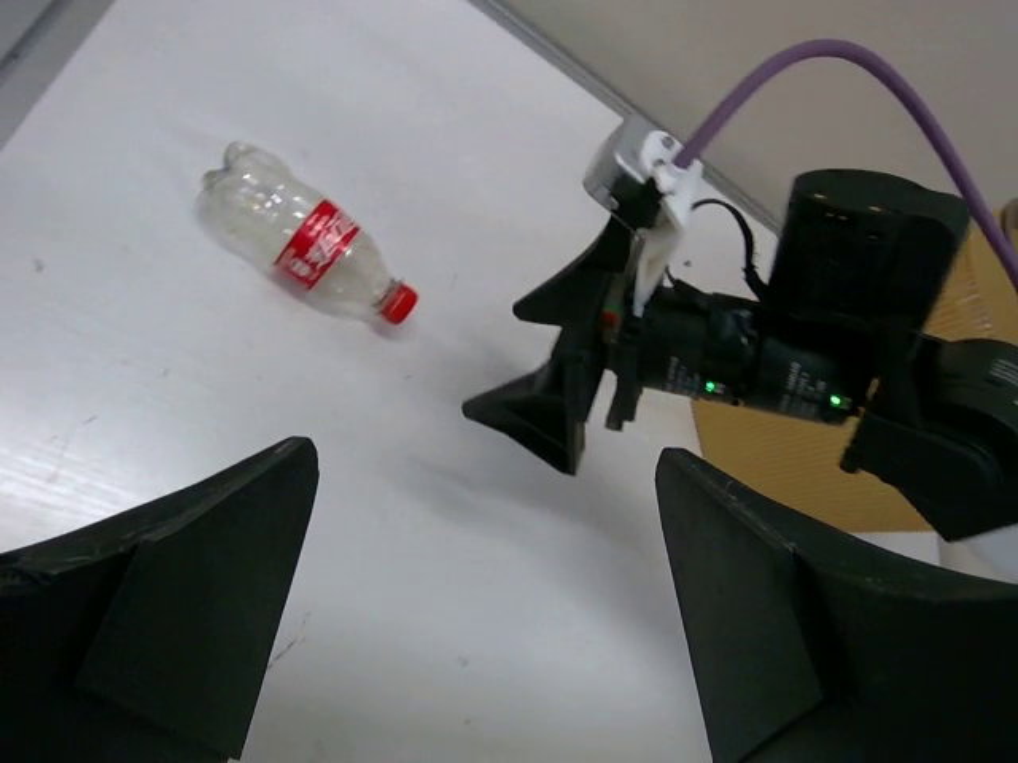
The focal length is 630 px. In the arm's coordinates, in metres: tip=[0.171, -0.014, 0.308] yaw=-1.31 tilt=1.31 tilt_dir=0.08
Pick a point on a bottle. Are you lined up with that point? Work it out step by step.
Bottle: at (256, 207)
Going straight down, the gripper lands at: (230, 562)
Error right in the picture ≈ -0.030 m (measured in the arm's xy plane; from this camera angle, the point appears right of the landing spot)
Error up in the picture ≈ 0.214 m
Picture right, in the arm's axes = (cos(yaw), sin(yaw)) = (cos(-1.31), sin(-1.31)) = (0.258, -0.966)
Picture up, in the arm's axes = (-sin(yaw), cos(yaw)) = (0.966, 0.258)
Move = error right × picture right + error up × picture up = -0.030 × (0.258, -0.966) + 0.214 × (0.966, 0.258) = (0.199, 0.084) m
Target = tip + move = (0.171, -0.014) + (0.199, 0.084) = (0.370, 0.070) m
Distance to move = √(0.199² + 0.084²) = 0.216 m
Lined up (within 0.02 m)? 0.216 ≥ 0.02, so no
